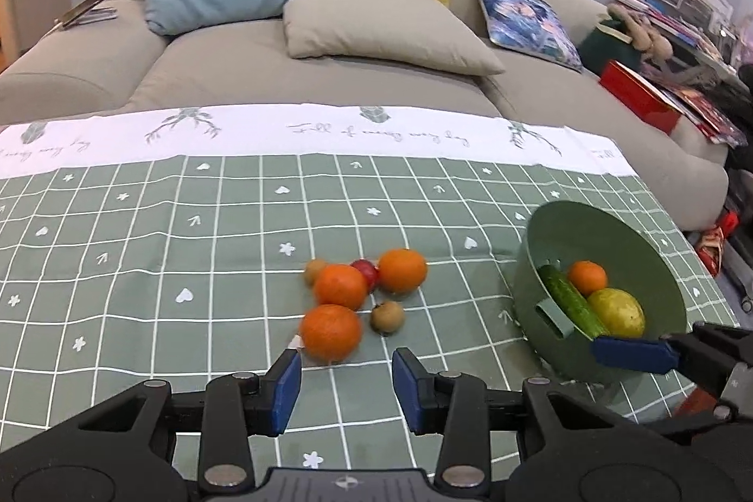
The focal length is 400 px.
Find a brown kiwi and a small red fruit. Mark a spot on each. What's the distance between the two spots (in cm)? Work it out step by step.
Brown kiwi: pixel (388, 317), depth ≈ 32.3 cm
Small red fruit: pixel (364, 271), depth ≈ 35.1 cm
Offset in the image plane ≈ 4.1 cm
Depth offset = 35.1 - 32.3 = 2.8 cm
Distance = √(offset in the image plane² + depth offset²) = √(4.1² + 2.8²) = 5.0 cm
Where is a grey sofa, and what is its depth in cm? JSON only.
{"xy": [222, 71], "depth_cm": 66.6}
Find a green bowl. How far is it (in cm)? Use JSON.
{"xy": [588, 236], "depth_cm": 38.3}
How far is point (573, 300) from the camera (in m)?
0.314
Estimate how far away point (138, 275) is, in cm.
33.2
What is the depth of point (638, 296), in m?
0.353
